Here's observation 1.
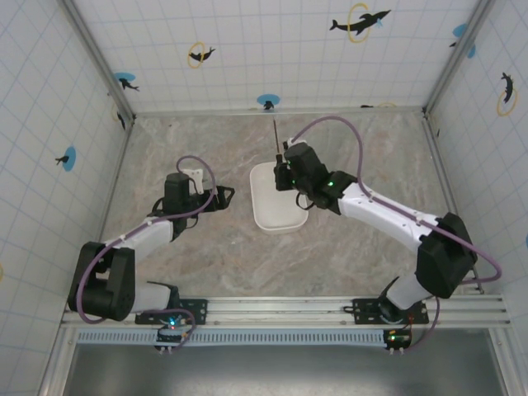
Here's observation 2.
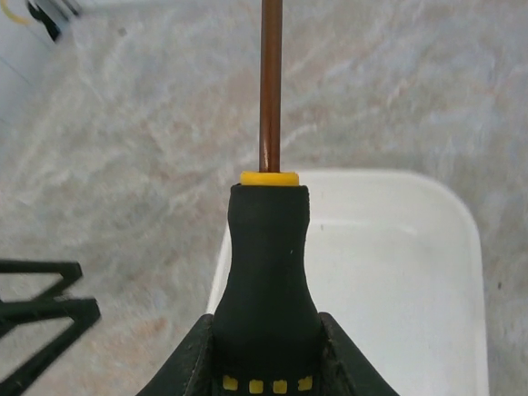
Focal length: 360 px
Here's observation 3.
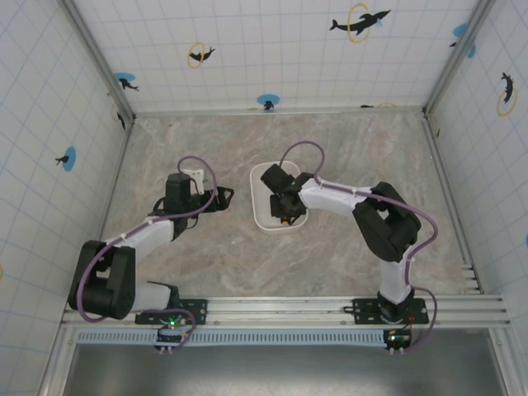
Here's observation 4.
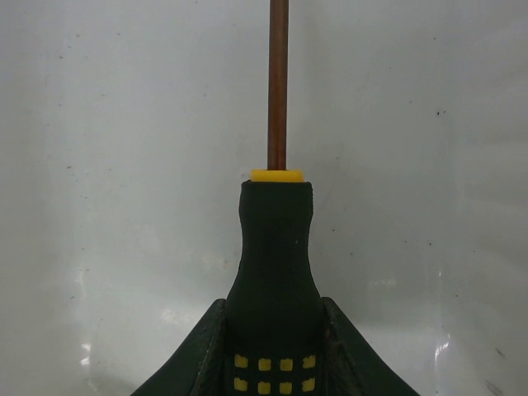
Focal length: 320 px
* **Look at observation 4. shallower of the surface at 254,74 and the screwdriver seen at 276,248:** the screwdriver seen at 276,248
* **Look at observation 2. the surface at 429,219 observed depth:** 25 cm
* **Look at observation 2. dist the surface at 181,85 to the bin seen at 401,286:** 35 cm
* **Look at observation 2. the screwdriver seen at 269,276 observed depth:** 8 cm
